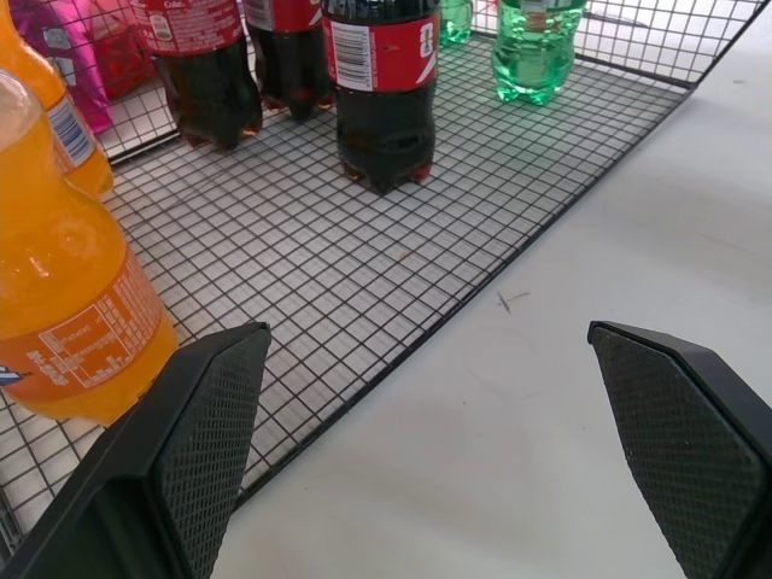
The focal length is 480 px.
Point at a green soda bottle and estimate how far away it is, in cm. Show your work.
Position in the image: (534, 41)
Opposite edges: (494, 45), (574, 54)
Size in pixels = sqrt((574 - 494)^2 + (54 - 45)^2) = 81 px
Real size ≈ 5.7 cm
Distance from the camera = focal length * real size / size in pixels = 480 * 5.7 / 81 = 33.8 cm
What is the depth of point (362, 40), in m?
0.22
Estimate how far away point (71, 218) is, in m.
0.14
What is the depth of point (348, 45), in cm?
22.7
